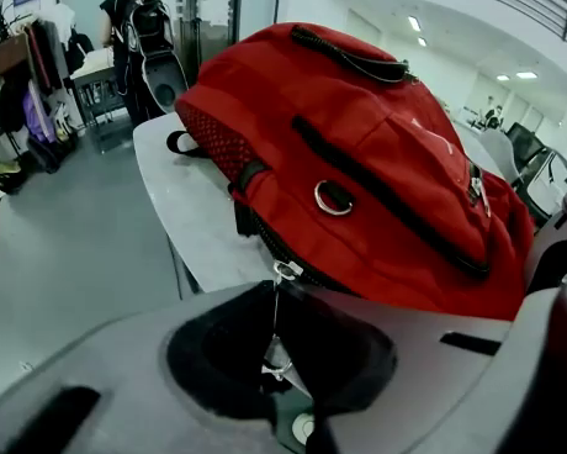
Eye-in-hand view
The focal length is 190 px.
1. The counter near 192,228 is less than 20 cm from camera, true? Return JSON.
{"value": true}
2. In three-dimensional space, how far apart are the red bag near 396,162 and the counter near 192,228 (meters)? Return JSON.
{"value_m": 0.161}
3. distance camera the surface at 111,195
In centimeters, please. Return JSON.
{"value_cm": 103.7}
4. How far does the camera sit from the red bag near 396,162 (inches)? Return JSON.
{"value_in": 4.6}
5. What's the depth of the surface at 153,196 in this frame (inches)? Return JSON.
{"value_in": 6.0}
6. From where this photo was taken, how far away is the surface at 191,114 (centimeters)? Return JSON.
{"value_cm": 15.4}
